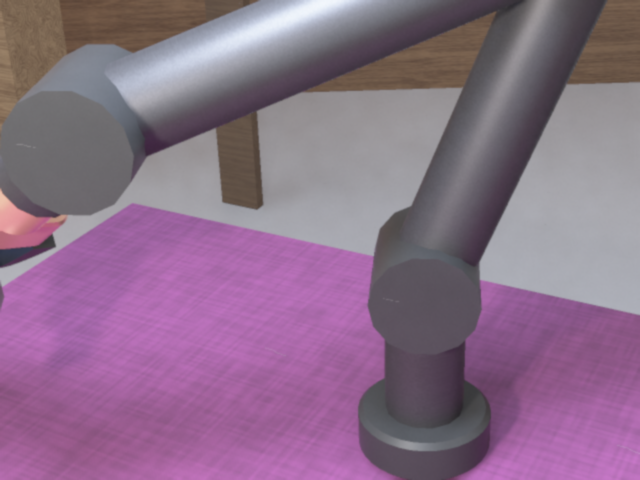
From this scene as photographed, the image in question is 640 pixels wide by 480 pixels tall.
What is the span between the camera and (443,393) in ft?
2.515

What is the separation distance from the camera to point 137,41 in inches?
154.44

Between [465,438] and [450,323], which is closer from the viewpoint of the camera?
[450,323]

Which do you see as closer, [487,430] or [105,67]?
[105,67]

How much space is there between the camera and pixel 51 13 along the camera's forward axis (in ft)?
10.072

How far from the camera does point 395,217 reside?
76.9 cm

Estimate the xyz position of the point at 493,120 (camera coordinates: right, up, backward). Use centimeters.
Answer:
(10.8, 7.4, -66.4)

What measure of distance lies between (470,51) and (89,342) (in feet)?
10.349

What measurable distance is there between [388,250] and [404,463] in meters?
0.160

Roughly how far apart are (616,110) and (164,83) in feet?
10.954

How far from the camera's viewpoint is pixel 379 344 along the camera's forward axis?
942 millimetres

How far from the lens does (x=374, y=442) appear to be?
781 millimetres

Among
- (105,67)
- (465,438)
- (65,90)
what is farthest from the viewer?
(465,438)

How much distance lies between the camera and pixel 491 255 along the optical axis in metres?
2.826

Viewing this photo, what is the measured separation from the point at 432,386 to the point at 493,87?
0.225m

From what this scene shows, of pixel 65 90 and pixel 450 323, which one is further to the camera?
pixel 450 323

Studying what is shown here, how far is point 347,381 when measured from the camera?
89.4 cm

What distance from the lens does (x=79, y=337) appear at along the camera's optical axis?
0.970 metres

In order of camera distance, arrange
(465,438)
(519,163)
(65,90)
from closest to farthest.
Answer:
1. (65,90)
2. (519,163)
3. (465,438)

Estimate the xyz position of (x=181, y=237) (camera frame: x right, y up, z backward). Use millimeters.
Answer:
(-148, 3, -1140)

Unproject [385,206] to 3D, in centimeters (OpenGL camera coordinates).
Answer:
(19.1, 9.8, -311.2)

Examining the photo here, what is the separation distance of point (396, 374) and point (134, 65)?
0.301 meters

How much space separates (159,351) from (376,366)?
0.193m
